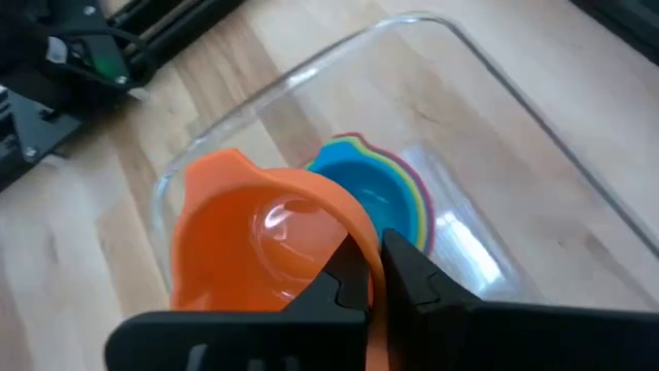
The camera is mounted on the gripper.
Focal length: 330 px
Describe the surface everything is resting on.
It is a light wood-grain surface with planks in varied tones.
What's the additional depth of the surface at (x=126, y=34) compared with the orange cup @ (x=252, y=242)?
approx. 7.2 inches
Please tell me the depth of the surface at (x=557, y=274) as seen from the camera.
approx. 7.4 inches
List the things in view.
Orange cup, nested colorful cups, clear container, black gripper, black equipment
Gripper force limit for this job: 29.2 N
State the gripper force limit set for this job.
29.2 N
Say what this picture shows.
A black gripper holds an orange cup above a clear container with a nested stack of colorful cups inside it.
